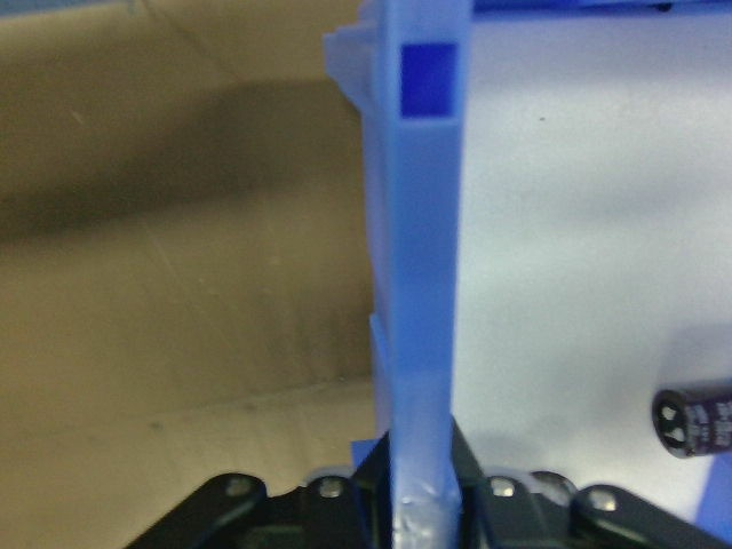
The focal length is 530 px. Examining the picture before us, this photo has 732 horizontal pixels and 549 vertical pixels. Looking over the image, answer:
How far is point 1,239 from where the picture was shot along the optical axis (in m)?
0.220

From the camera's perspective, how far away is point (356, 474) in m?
0.119

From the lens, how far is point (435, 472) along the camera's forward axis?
0.364ft

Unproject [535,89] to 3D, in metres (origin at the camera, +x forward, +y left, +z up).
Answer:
(0.196, -0.061, 0.069)

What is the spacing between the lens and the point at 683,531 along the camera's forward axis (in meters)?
0.097

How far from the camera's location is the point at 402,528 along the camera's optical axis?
0.375 feet

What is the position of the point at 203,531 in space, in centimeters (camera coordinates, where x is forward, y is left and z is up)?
(9.8, 3.1, -4.8)

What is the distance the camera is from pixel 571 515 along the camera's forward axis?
10.5cm

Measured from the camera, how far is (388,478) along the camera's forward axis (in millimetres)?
122

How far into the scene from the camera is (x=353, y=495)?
0.108 metres

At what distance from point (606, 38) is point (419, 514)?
177 mm

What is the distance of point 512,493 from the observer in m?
0.109

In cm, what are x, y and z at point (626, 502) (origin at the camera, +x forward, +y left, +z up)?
(10.4, -5.0, -4.5)
